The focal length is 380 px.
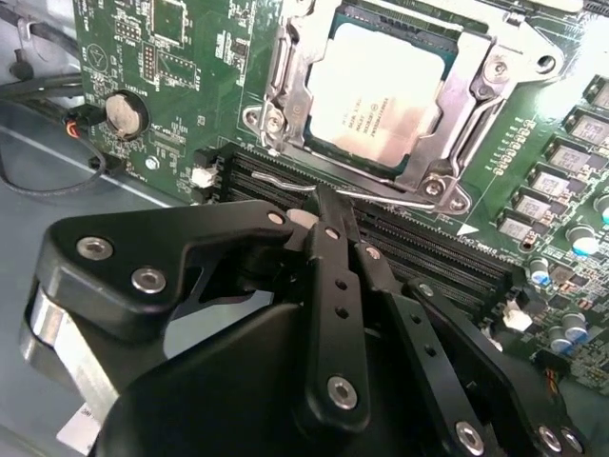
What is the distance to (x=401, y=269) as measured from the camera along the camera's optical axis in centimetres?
18.1

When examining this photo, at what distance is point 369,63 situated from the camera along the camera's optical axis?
0.431 ft

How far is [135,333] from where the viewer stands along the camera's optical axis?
0.067m

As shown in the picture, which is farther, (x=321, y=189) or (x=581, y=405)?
(x=581, y=405)

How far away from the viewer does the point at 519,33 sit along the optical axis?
11.6 centimetres

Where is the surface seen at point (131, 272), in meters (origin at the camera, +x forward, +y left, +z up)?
(0.070, 0.032, -0.009)

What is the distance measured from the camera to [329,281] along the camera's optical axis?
0.299 ft

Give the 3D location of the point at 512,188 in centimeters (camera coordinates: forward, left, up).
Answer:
(14.3, -8.0, 1.5)

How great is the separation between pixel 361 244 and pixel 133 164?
0.150 meters

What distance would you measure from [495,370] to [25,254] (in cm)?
18.6

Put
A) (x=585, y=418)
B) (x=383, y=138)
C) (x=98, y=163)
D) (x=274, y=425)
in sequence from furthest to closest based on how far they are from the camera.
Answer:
1. (x=98, y=163)
2. (x=585, y=418)
3. (x=383, y=138)
4. (x=274, y=425)

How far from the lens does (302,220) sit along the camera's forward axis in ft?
0.417

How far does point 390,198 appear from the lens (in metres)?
0.163

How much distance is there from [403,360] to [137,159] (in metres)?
0.183

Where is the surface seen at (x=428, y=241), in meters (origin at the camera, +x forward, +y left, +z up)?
(0.167, -0.056, -0.007)

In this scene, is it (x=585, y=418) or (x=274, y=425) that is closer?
(x=274, y=425)

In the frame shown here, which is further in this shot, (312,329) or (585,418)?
(585,418)

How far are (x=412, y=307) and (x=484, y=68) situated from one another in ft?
0.270

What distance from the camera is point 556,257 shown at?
152 millimetres

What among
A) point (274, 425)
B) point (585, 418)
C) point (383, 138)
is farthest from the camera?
point (585, 418)

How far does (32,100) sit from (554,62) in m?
0.274

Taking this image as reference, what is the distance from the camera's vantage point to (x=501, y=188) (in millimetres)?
145

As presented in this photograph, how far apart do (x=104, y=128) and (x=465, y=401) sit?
213 mm
